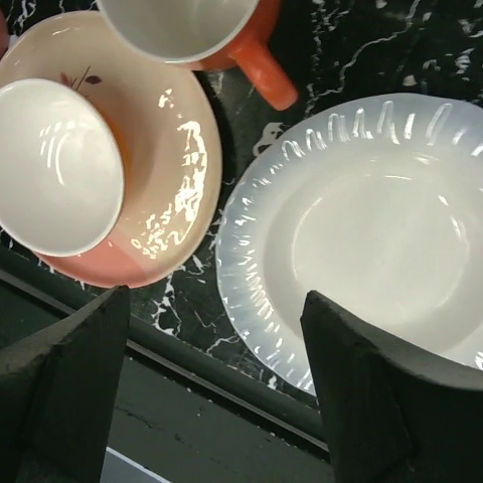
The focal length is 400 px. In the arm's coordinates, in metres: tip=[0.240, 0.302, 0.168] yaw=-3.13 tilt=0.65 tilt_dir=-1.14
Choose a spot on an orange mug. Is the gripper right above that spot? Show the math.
Orange mug: at (203, 34)
Where the gripper would land: (269, 226)
Offset right in the picture ≈ -0.054 m
Offset up in the picture ≈ 0.125 m
Picture right, in the arm's axes = (cos(yaw), sin(yaw)) = (cos(-3.13), sin(-3.13)) = (-1.000, -0.012)
Picture up, in the arm's axes = (-sin(yaw), cos(yaw)) = (0.012, -1.000)
Move = offset right × picture right + offset up × picture up = -0.054 × (-1.000, -0.012) + 0.125 × (0.012, -1.000) = (0.056, -0.124) m
Goal = tip + move = (0.240, 0.302) + (0.056, -0.124) = (0.296, 0.178) m
Length of the move = √(0.056² + (-0.124)²) = 0.136 m
Lined up (within 0.02 m)? 0.136 ≥ 0.02, so no
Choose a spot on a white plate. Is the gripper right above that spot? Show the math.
White plate: at (390, 205)
Where the gripper would land: (269, 226)
Offset right in the picture ≈ 0.076 m
Offset up in the picture ≈ 0.012 m
Picture right, in the arm's axes = (cos(yaw), sin(yaw)) = (cos(-3.13), sin(-3.13)) = (-1.000, -0.012)
Picture up, in the arm's axes = (-sin(yaw), cos(yaw)) = (0.012, -1.000)
Move = offset right × picture right + offset up × picture up = 0.076 × (-1.000, -0.012) + 0.012 × (0.012, -1.000) = (-0.076, -0.013) m
Goal = tip + move = (0.240, 0.302) + (-0.076, -0.013) = (0.164, 0.289) m
Length of the move = √((-0.076)² + (-0.013)²) = 0.077 m
Lined up (within 0.02 m)? 0.077 ≥ 0.02, so no
